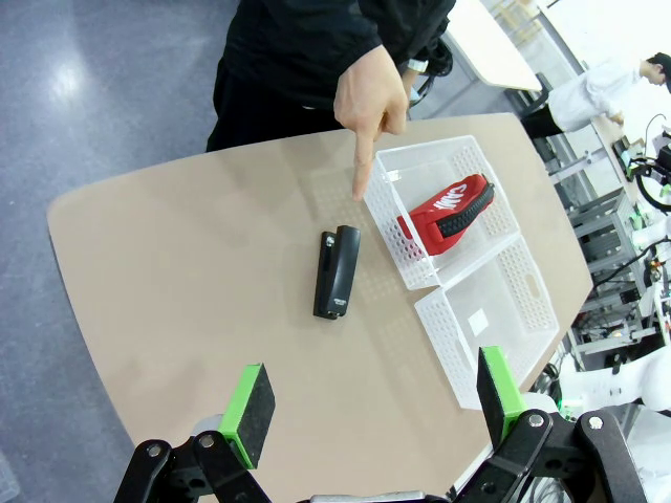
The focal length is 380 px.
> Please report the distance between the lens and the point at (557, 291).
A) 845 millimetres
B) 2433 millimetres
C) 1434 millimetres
A
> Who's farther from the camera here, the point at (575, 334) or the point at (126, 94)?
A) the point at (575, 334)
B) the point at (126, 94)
A
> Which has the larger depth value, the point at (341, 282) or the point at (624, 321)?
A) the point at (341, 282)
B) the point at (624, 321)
B
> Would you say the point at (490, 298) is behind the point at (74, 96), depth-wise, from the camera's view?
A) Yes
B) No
B
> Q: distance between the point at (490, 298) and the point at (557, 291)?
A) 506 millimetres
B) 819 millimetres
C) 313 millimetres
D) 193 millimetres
C
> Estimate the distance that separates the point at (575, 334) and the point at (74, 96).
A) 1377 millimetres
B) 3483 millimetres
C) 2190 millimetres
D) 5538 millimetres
B
